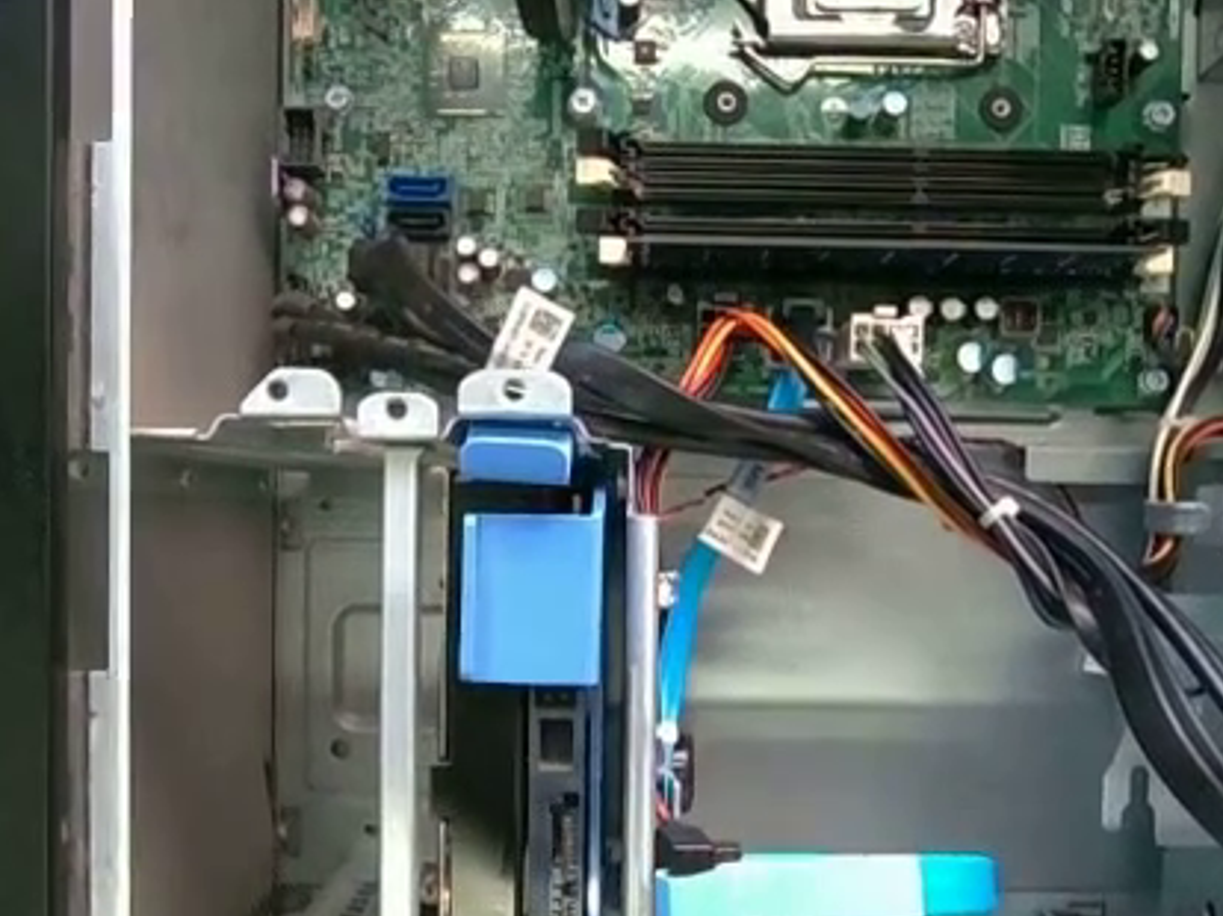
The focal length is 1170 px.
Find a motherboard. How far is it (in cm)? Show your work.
Location: (846, 81)
Edges: (285, 118), (1183, 118)
Size in pixels = 1183 − 285 = 898 px
Physical size ≈ 24.3 cm
Distance from the camera = focal length × physical size ÷ size in pixels = 1170 × 24.3 ÷ 898 = 31.7 cm
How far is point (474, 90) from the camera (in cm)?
31.6
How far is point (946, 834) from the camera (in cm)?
34.1
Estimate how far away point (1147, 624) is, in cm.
24.5
